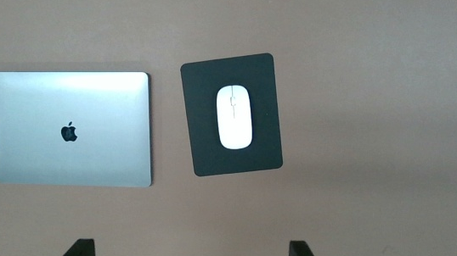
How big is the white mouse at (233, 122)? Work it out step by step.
Actual span ≈ 11.2 cm
Edges: (231, 85), (236, 148)
Span in pixels = √((236 − 231)² + (148 − 85)²) = 63 px
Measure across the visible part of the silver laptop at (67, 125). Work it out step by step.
Actual span ≈ 21.1 cm
Edges: (67, 72), (67, 184)
Span in pixels = 184 − 72 = 112 px
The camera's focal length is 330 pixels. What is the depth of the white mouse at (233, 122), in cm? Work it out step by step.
Depth = focal length × actual span / span in pixels = 330 × 11.2 / 63 = 58.7 cm
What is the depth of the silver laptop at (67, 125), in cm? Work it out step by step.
Depth = focal length × actual span / span in pixels = 330 × 21.1 / 112 = 62.2 cm
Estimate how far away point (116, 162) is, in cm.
61.2
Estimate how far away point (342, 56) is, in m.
0.569
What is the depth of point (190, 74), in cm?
58.6
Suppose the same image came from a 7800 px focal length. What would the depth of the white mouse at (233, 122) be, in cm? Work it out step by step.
Depth = focal length × actual span / span in pixels = 7800 × 11.2 / 63 = 1386.7 cm
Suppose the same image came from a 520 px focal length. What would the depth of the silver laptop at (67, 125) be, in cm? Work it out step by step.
Depth = focal length × actual span / span in pixels = 520 × 21.1 / 112 = 98.0 cm
